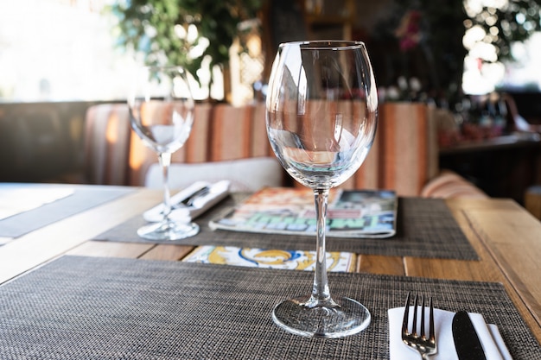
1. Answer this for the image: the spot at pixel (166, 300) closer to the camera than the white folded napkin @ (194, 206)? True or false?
true
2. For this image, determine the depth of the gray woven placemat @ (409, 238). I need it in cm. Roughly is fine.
approx. 100cm
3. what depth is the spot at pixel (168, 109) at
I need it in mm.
approx. 1058mm
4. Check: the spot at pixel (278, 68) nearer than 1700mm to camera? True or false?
true
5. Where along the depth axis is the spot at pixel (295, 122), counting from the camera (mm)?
approx. 758mm
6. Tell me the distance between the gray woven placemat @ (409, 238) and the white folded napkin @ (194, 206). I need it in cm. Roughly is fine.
approx. 30cm
